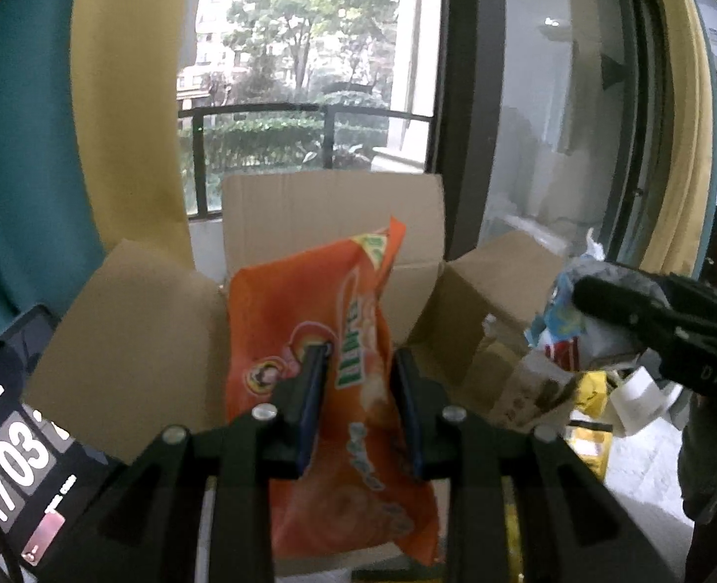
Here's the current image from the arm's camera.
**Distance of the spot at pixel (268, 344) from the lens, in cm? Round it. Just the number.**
13

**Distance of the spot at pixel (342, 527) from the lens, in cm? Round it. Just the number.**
7

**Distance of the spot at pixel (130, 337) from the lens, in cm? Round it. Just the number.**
16

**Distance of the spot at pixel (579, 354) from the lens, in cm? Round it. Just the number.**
11

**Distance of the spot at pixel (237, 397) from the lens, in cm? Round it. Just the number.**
12

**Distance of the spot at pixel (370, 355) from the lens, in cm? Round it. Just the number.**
10

